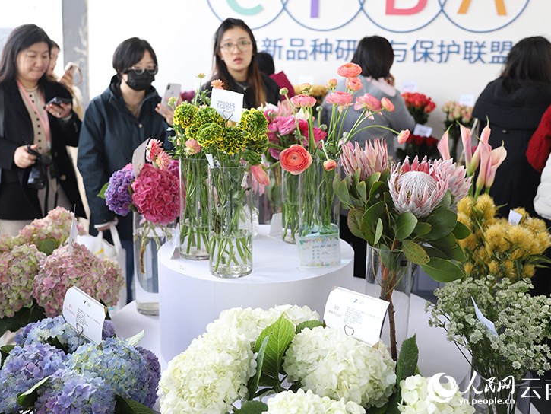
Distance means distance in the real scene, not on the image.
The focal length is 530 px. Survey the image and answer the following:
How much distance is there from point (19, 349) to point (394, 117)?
2655mm

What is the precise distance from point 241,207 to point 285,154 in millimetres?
154

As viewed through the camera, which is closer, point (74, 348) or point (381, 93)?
point (74, 348)

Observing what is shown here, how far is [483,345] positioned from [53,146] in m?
2.30

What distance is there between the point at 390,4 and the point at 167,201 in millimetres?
3301

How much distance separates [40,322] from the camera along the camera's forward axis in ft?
3.25

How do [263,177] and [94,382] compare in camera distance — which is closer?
[94,382]

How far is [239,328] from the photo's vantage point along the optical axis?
83 centimetres

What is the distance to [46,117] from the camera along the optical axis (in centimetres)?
262

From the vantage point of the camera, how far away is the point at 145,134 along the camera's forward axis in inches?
96.8

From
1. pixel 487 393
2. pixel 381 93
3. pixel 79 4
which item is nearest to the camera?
pixel 487 393

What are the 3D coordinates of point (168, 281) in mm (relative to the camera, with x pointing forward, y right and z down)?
(1239, -253, 177)

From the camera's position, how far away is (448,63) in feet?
13.5

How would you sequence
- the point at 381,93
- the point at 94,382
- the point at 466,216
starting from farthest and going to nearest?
the point at 381,93
the point at 466,216
the point at 94,382

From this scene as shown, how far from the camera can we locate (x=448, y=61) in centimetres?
411

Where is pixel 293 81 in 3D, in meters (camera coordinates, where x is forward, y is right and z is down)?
(4.22, 0.15, -1.01)

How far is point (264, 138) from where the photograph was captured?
45.4 inches

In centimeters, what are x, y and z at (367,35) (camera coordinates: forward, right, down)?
(412, 72, -134)

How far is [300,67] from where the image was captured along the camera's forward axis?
421cm

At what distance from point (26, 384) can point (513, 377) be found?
2.79 ft

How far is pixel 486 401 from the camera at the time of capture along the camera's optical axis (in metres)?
1.01

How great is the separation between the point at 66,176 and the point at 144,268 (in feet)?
4.33

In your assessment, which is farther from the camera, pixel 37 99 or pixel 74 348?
pixel 37 99
